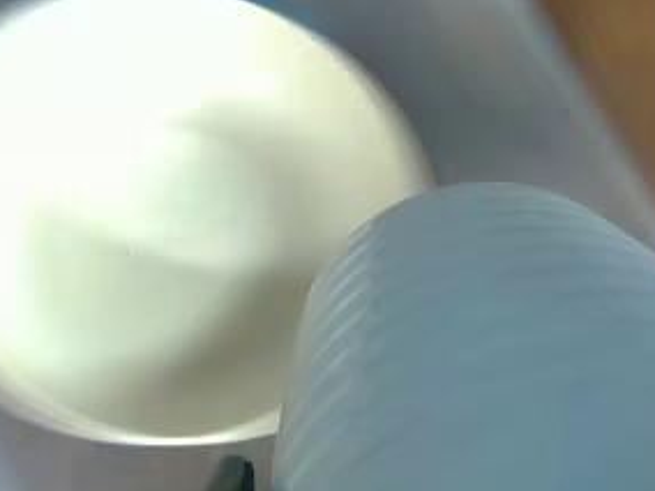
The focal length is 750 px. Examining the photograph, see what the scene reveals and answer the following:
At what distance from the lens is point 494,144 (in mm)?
421

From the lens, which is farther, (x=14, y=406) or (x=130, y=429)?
(x=14, y=406)

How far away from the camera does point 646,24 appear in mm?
466

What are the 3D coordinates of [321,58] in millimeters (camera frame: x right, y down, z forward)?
(-3, -85, 338)

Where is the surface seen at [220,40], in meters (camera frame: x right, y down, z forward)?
(-0.050, -0.095, 0.344)

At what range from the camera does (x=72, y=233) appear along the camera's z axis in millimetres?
347

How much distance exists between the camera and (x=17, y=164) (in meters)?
0.33

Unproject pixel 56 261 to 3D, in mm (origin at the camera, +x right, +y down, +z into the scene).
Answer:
(-126, 7, 340)

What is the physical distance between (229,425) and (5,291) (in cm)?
10.9

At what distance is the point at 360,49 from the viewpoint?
1.357 feet

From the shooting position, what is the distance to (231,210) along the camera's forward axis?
14.57 inches

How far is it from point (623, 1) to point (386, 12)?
155 mm

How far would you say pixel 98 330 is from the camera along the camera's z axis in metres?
0.34

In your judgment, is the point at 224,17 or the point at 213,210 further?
the point at 213,210

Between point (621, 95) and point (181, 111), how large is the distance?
25.9 cm

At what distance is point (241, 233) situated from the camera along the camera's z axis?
368 mm

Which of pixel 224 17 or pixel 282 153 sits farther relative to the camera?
pixel 282 153

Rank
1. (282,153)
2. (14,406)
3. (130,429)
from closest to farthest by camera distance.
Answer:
(130,429), (14,406), (282,153)

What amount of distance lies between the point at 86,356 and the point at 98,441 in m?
0.04

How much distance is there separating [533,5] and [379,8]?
0.319 ft

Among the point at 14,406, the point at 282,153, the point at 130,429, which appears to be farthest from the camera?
the point at 282,153

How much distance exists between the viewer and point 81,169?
0.35m

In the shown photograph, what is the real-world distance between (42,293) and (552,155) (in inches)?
11.06
